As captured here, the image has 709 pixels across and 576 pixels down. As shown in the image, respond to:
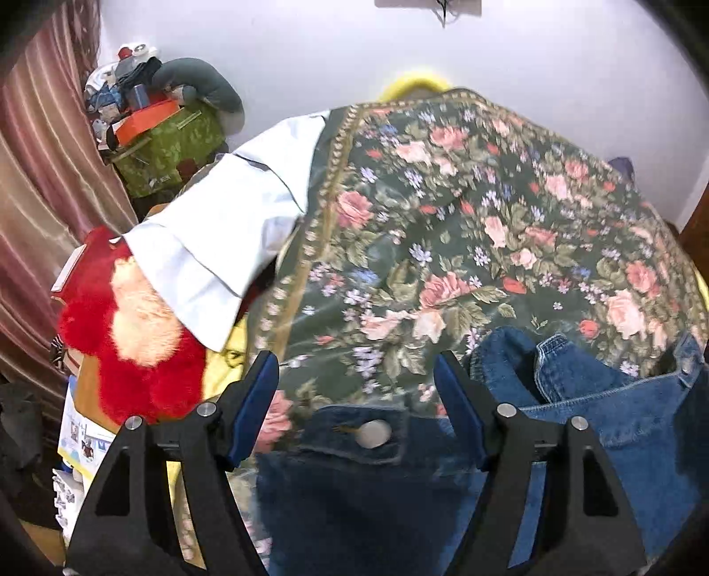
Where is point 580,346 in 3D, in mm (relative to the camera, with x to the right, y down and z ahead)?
(197, 53, 173)

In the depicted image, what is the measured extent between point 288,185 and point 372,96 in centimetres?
94.1

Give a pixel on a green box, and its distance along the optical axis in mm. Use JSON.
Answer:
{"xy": [169, 142], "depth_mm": 830}

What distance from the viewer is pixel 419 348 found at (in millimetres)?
220

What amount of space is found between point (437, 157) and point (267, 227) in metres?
0.263

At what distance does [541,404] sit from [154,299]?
1.306 feet

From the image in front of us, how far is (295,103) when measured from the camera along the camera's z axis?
1059 millimetres

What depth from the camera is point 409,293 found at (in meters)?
0.286

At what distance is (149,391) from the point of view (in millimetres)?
232

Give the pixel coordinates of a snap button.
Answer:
(375, 433)

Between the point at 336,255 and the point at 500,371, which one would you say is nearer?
the point at 500,371

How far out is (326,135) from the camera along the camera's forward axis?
1.356ft

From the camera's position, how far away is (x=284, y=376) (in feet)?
0.667

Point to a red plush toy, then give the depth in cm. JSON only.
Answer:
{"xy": [133, 337], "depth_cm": 23.4}

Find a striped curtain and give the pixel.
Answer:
(49, 155)

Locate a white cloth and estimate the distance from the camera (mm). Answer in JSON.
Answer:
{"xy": [222, 231], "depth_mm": 322}

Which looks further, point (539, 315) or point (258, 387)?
point (539, 315)

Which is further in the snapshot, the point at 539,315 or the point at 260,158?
the point at 260,158

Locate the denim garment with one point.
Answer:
(621, 412)

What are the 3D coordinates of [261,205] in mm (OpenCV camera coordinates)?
(-133, -113, 354)

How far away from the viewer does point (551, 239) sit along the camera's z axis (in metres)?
0.281

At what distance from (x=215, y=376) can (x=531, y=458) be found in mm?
311

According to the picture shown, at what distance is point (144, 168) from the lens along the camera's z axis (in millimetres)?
873
